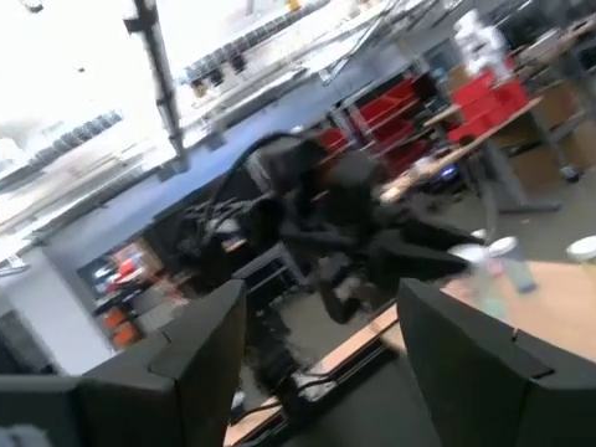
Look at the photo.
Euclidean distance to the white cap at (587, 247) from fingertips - 14 in.
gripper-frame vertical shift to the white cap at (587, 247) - Down 3 in.
